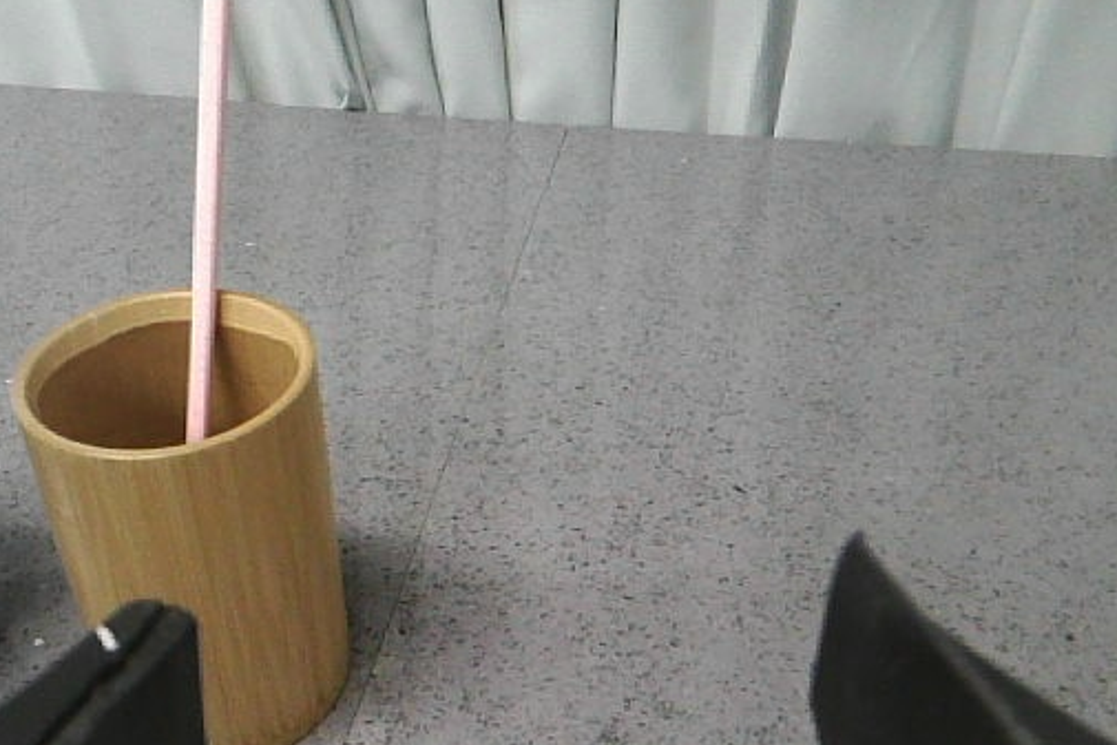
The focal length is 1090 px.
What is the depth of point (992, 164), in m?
0.690
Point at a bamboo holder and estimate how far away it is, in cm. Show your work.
Pixel: (213, 529)
Edges: (67, 568), (331, 486)
Span in pixels = √((331 − 67)² + (568 − 486)²) = 276 px
Real span ≈ 7.7 cm
Depth = focal length × real span ÷ span in pixels = 1090 × 7.7 ÷ 276 = 30.4 cm
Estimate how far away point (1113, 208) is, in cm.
64.1
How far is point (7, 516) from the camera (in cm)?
44.5
